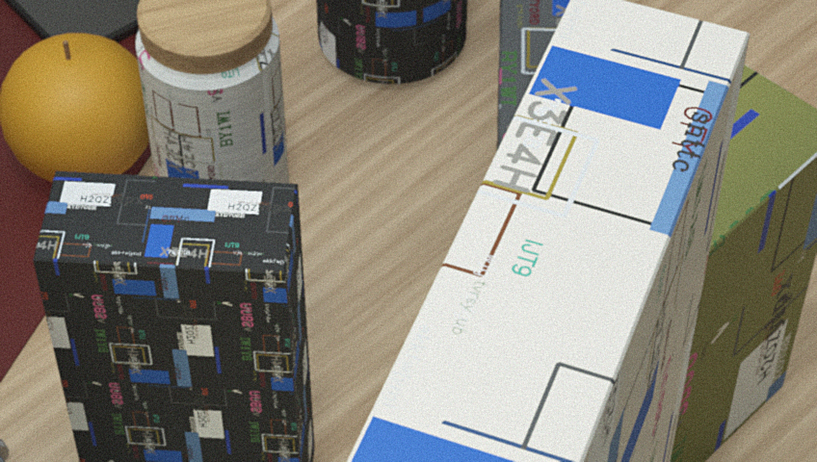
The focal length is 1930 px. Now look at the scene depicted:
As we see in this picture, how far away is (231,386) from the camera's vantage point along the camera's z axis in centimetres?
72.7

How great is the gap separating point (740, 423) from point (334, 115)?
26.1cm

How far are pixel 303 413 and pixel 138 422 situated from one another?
0.067m

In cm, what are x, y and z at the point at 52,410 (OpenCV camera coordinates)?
(-15.6, 7.9, 84.4)

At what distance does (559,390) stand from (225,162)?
415 mm

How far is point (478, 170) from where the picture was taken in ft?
3.072

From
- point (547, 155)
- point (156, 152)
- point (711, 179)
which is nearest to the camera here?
point (547, 155)

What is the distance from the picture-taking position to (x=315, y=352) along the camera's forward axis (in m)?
0.865

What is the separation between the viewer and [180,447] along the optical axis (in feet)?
2.495

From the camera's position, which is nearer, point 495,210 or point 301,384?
point 495,210

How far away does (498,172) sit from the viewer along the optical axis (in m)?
0.524

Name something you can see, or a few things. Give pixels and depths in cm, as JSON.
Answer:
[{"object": "jar", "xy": [213, 89], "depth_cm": 83.2}]

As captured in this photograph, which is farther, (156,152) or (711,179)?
(156,152)

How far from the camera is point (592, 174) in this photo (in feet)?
1.717

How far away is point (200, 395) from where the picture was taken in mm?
733

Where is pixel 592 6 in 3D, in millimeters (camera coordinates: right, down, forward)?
(54, -66, 566)

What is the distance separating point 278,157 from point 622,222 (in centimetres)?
39.9

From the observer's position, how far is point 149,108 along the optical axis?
86.2cm
